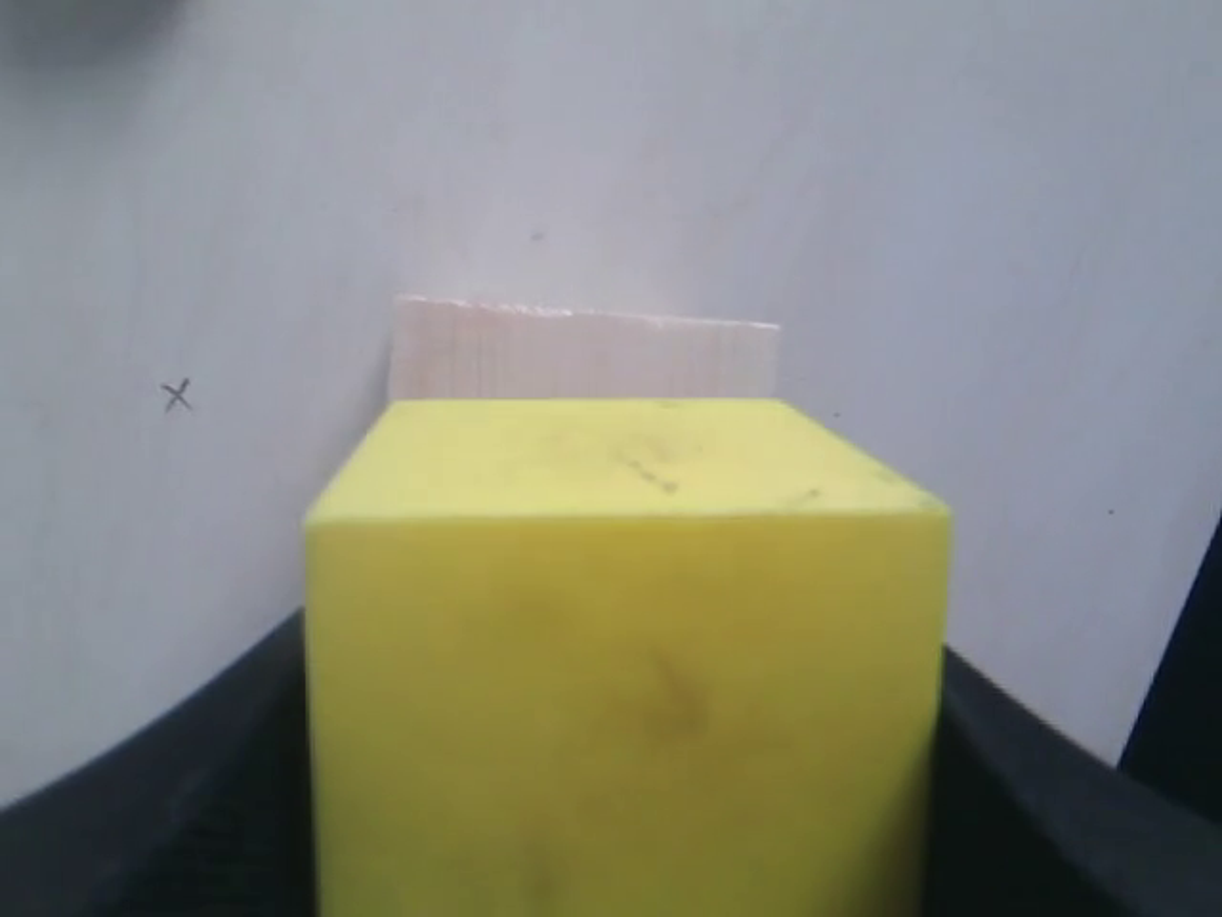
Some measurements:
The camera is 0.267 m above the table.
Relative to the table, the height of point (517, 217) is 0.000 m.
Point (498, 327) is 0.081 m above the table.
